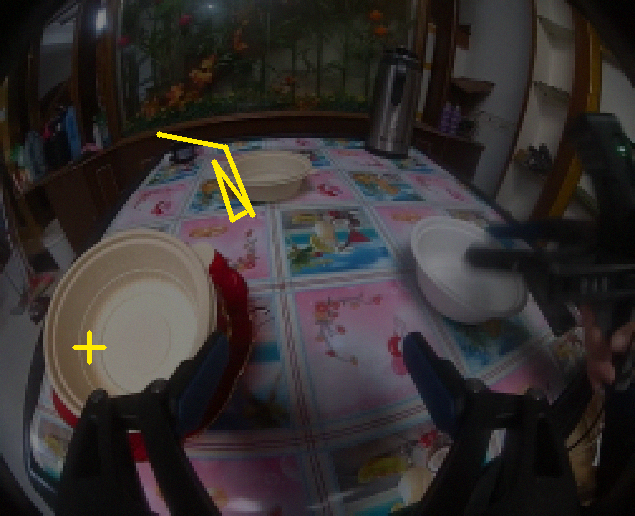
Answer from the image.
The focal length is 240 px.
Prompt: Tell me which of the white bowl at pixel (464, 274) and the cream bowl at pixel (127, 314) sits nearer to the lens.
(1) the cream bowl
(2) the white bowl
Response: (1) the cream bowl

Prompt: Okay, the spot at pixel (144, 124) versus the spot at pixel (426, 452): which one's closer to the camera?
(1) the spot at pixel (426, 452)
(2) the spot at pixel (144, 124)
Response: (1) the spot at pixel (426, 452)

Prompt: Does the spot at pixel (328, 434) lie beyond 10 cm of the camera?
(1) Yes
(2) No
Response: (1) Yes

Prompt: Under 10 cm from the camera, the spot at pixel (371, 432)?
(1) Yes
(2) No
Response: (2) No

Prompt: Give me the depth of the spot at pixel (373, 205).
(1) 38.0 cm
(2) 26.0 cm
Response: (1) 38.0 cm

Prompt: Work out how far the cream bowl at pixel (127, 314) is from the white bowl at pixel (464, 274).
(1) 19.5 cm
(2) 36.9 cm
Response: (2) 36.9 cm

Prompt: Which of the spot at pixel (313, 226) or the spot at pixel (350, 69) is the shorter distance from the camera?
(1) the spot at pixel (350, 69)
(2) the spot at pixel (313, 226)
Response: (2) the spot at pixel (313, 226)

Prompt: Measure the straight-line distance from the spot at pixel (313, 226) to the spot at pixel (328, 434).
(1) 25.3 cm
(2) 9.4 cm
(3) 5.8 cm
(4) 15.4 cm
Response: (1) 25.3 cm

